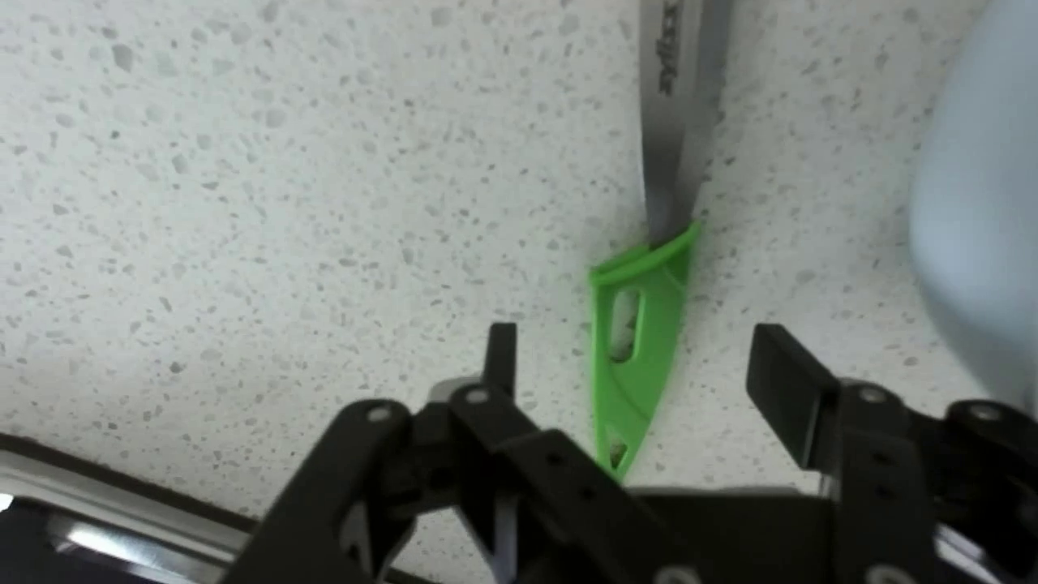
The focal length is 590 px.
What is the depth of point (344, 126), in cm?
14.5
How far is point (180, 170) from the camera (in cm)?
14.8
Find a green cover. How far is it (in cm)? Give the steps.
Location: (649, 325)
Edge pixels: (592, 343), (673, 356)
Span in the image = sqrt((673 - 592)**2 + (356 - 343)**2) = 82 px
Physical span ~ 2.6 cm
Depth = focal length * physical span / span in the image = 590 * 2.6 / 82 = 18.7 cm
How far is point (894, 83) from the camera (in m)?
0.15
